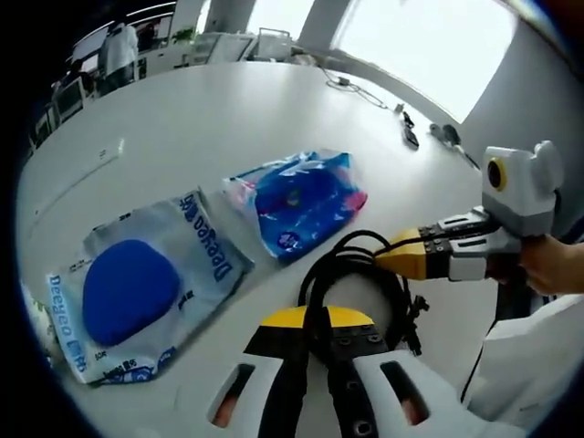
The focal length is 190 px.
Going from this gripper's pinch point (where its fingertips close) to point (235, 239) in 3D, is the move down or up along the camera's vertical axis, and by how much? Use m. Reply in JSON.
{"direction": "up", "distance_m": 0.038}

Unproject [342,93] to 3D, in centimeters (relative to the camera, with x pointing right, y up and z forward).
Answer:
(11.2, 46.4, 56.3)

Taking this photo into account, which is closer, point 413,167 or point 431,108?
point 413,167

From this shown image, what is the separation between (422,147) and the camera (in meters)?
0.491

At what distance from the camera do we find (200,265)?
12.6 centimetres

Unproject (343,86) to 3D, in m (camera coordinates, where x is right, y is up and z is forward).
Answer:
(0.140, 0.593, 0.665)

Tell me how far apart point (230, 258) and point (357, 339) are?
0.097 metres

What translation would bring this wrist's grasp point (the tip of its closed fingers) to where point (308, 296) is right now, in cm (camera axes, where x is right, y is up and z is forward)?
(0.1, -0.6, 2.4)

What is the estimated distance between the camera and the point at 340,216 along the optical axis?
0.640ft

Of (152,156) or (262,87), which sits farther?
(262,87)

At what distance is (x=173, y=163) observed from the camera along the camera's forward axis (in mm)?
182

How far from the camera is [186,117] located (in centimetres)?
24.3

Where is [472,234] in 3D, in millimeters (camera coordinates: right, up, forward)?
(144, -8, 129)

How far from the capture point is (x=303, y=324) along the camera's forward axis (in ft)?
0.282

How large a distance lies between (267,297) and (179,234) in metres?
0.091

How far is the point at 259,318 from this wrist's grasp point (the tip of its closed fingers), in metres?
0.040

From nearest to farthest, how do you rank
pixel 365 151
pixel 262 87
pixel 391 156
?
pixel 365 151 < pixel 391 156 < pixel 262 87

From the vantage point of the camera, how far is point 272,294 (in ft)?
0.465

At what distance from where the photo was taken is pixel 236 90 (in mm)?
351

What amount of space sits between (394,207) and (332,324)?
0.213 meters

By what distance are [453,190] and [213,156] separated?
51.6cm

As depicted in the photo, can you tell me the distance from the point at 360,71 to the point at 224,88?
1934mm

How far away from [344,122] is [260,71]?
0.426 meters

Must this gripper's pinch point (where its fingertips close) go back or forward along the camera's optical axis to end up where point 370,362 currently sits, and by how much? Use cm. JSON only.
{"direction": "back", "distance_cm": 7.1}

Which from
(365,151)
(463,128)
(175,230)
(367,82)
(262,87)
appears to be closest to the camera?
(175,230)

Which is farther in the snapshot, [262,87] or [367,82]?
[367,82]

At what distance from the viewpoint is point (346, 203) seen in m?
0.206
